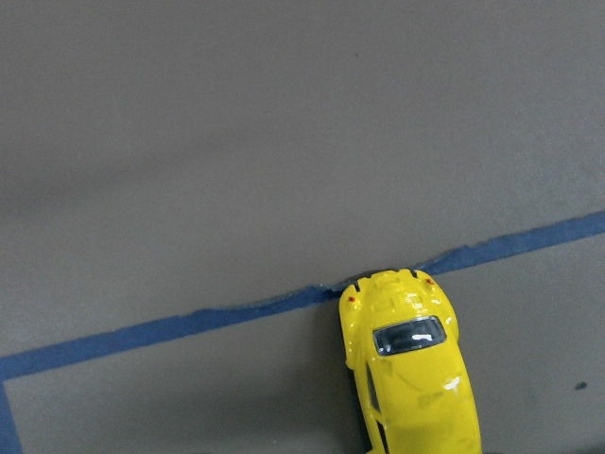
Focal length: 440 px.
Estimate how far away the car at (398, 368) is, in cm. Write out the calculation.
Actual size ≈ 4.2 cm
Opposite edges: (354, 378), (461, 355)
Apparent size = √((461 - 354)² + (378 - 355)²) = 109 px
Depth = focal length × actual size / apparent size = 440 × 4.2 / 109 = 17.0 cm
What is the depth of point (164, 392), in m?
0.189
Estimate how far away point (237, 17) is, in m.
0.187
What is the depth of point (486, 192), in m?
0.196
